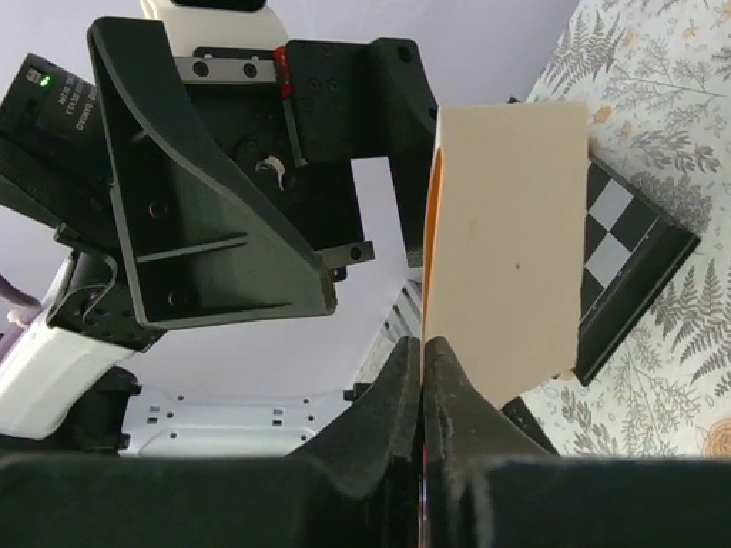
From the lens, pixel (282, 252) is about 169mm away.
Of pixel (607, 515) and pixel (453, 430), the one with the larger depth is pixel (453, 430).
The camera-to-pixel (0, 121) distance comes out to 260mm.
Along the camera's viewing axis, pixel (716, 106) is 477mm out.
